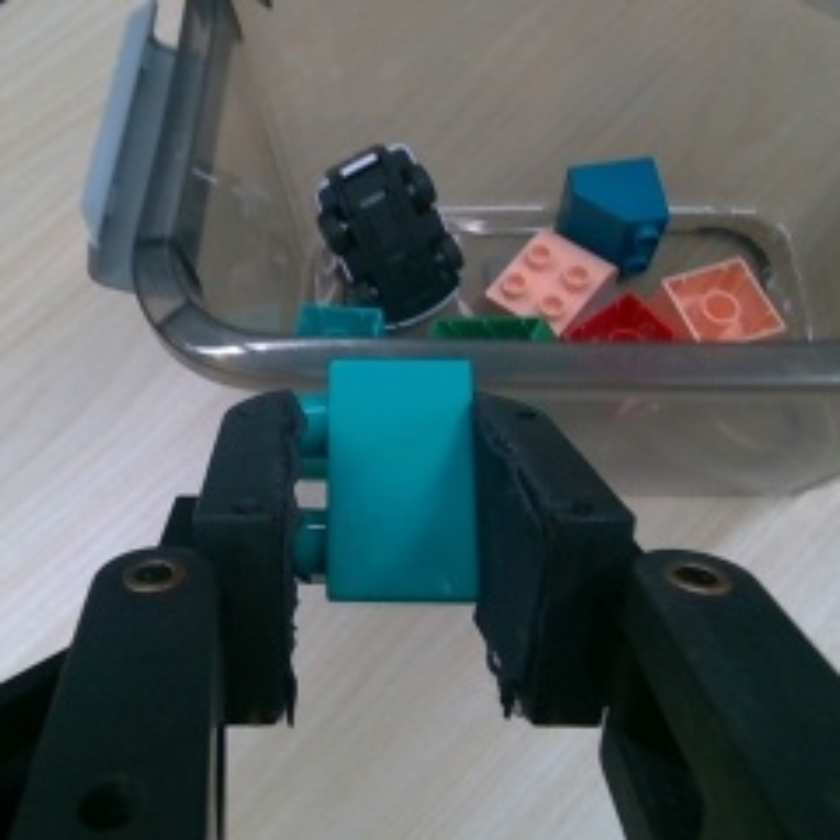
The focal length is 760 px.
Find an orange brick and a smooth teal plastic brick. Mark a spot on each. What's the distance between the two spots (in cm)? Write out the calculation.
Orange brick: at (554, 274), depth ≈ 28.2 cm
Smooth teal plastic brick: at (400, 537), depth ≈ 9.4 cm
Difference across the image ≈ 10.5 cm
Depth difference = 28.2 - 9.4 = 18.8 cm
Distance = √(difference across the image² + depth difference²) = √(10.5² + 18.8²) = 21.5 cm
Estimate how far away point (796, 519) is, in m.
0.260
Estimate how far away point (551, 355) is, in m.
0.154
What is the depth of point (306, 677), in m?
0.259
